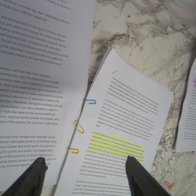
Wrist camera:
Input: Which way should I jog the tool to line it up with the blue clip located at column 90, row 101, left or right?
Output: right
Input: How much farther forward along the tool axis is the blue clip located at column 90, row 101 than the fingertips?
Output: around 101 mm
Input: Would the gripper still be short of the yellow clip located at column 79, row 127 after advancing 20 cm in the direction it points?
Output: no
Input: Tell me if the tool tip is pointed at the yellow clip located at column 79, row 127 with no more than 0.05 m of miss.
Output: yes
